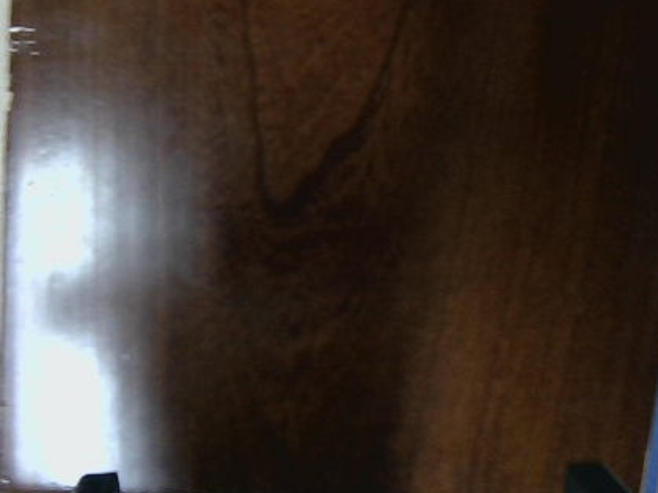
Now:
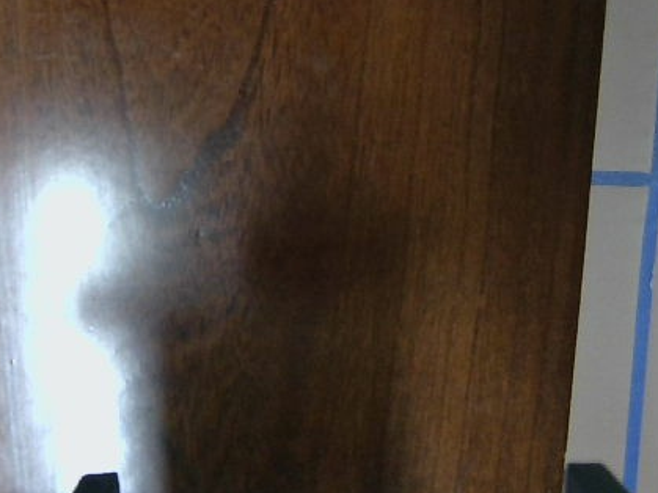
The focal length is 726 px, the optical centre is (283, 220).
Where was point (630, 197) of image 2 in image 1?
out of view
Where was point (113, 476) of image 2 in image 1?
on the gripper
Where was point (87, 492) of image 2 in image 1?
on the gripper
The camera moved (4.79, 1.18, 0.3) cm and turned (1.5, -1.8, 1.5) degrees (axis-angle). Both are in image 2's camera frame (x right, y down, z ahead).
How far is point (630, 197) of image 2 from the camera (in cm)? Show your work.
Same point in image 1: out of view, so can't triangulate
Estimated depth ≈ 49.5 cm
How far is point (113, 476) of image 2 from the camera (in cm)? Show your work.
Same point in image 1: it moves with the camera, so can't triangulate
Estimated depth ≈ 14.4 cm
